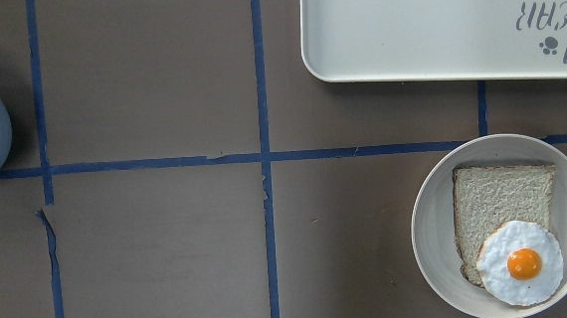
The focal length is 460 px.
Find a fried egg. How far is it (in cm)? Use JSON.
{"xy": [520, 261], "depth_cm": 48.6}
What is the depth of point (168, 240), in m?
0.514
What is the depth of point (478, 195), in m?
0.495
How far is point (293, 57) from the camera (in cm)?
50.2
